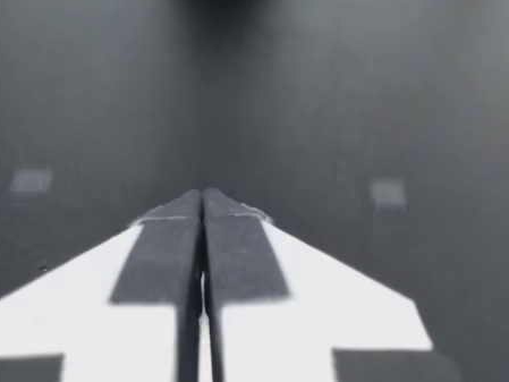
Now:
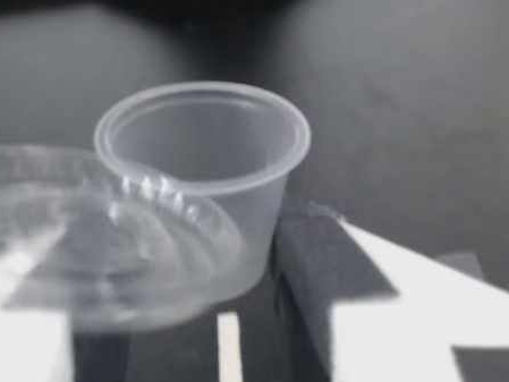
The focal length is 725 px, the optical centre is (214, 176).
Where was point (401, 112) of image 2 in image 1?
[364, 76]
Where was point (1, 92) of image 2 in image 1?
[31, 2]
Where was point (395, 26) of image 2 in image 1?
[370, 5]
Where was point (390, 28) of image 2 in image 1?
[366, 6]
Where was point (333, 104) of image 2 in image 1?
[312, 61]
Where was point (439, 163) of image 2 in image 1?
[387, 121]
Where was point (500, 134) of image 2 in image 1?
[437, 106]
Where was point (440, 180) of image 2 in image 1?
[386, 134]
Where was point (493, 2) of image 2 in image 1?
out of view
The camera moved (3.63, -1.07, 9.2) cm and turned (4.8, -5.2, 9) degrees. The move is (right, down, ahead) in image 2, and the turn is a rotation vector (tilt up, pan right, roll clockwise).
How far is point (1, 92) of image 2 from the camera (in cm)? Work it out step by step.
In image 1: (31, 2)
Lens distortion: small
With the camera's turn undone = (31, 2) rotated by (-4.8, 5.2, -9) degrees = (82, 92)
Disparity in x = 82 - 1 = 81 px
Pixels from centre = 82 - 214 = -132 px
Depth = (focal length * move right - pixels from centre * move ahead) / disparity = (725 * 3.63 - (-132) * 9.2) / 81 = (2631.75 - (-1214.4)) / 81 = 3846.15 / 81 = 47.5 cm
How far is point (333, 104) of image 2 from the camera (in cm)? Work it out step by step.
In image 1: (312, 61)
Lens distortion: small
With the camera's turn undone = (312, 61) rotated by (-4.8, 5.2, -9) degrees = (364, 102)
Disparity in x = 364 - 333 = 31 px
Pixels from centre = 364 - 214 = 150 px
Depth = (focal length * move right - pixels from centre * move ahead) / disparity = (725 * 3.63 - 150 * 9.2) / 31 = (2631.75 - 1380) / 31 = 1251.75 / 31 = 40.4 cm
